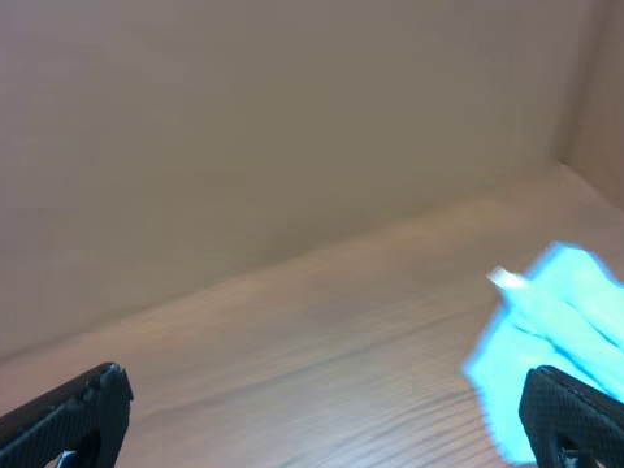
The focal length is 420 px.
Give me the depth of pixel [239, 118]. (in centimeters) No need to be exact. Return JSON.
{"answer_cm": 44}
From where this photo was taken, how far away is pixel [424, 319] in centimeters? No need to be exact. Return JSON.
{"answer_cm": 50}
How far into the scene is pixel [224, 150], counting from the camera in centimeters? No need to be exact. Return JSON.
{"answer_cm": 45}
